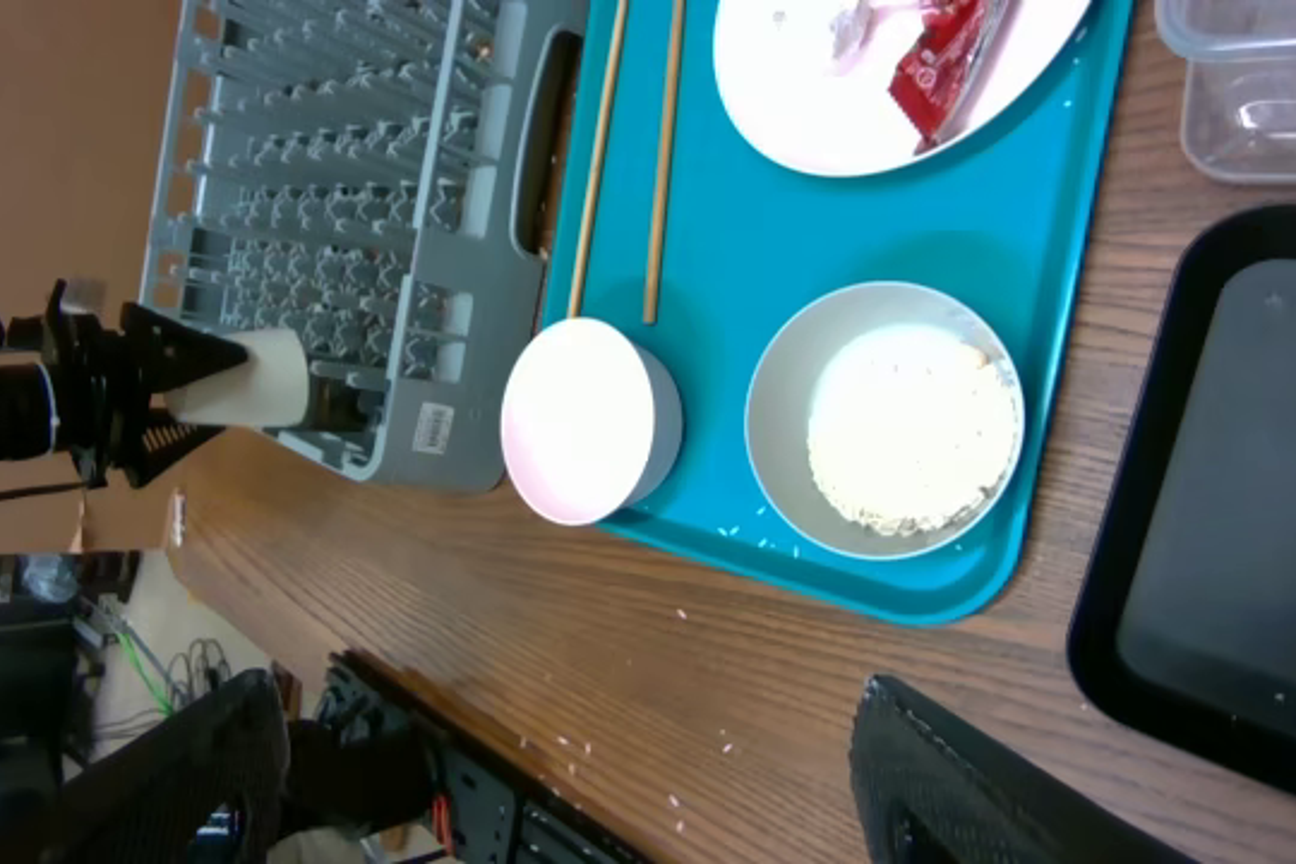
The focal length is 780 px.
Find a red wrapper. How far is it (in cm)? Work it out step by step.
Position in the image: (932, 75)
Opposite edges: (905, 57), (968, 78)
Apparent size = sqrt((968 - 905)**2 + (78 - 57)**2) = 66 px
Real size ~ 2.9 cm
Distance = focal length * real size / apparent size = 780 * 2.9 / 66 = 34.3 cm
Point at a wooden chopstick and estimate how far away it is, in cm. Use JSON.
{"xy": [615, 46], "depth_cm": 50.4}
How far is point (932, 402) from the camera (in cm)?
35.2
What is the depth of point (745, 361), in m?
0.430
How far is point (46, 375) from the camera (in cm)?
44.5
